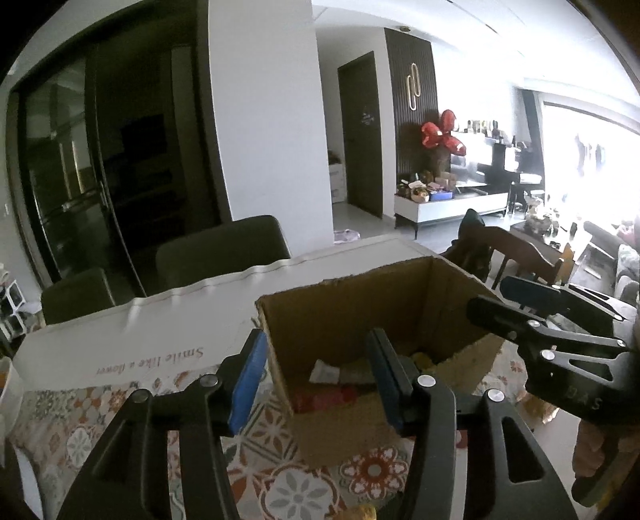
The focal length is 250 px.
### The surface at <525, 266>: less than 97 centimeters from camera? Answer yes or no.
yes

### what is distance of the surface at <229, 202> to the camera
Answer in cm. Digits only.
123.6

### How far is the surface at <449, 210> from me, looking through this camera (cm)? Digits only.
232.9

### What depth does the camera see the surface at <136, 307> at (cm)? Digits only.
51.1

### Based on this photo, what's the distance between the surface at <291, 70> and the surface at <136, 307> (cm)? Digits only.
132.0

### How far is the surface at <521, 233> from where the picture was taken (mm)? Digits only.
1472

